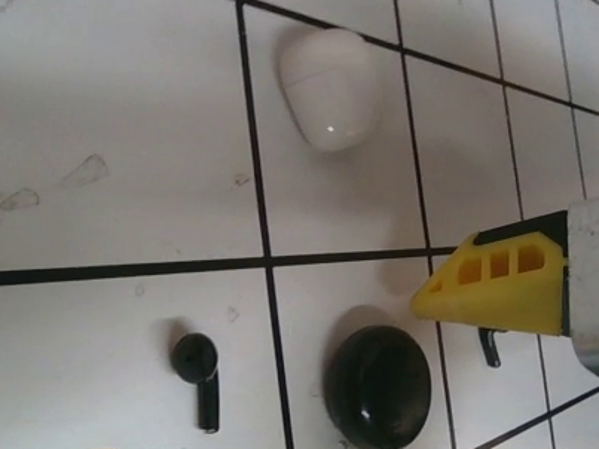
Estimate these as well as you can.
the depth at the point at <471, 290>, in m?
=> 0.215 m.
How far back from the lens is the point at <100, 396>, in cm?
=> 16.4 cm.
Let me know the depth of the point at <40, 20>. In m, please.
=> 0.173 m.
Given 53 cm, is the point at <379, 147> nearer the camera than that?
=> Yep.
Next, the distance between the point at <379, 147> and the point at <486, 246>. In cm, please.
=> 7.3 cm.
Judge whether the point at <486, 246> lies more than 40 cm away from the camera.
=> Nope.
